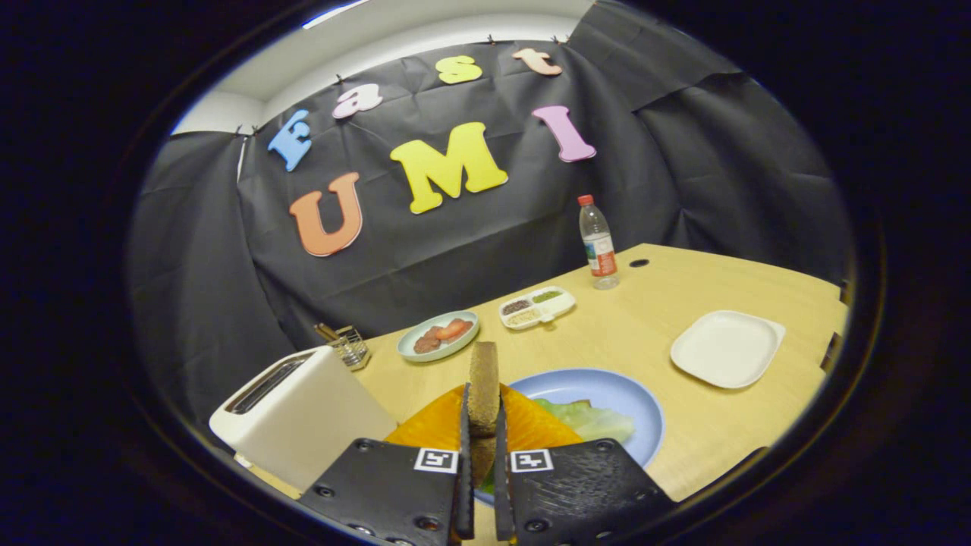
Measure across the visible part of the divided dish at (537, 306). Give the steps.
True span ≈ 17.0 cm
Opposite edges: (501, 321), (572, 295)
Span in the image = √((572 - 501)² + (321 - 295)²) = 76 px
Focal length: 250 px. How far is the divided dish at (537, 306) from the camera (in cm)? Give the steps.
Distance = focal length × true span / span in the image = 250 × 17.0 / 76 = 55.9 cm
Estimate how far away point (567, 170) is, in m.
0.778
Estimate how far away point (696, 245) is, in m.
0.769
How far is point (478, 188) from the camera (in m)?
0.783
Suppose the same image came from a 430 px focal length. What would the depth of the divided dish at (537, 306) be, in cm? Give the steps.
Distance = focal length × true span / span in the image = 430 × 17.0 / 76 = 96.2 cm
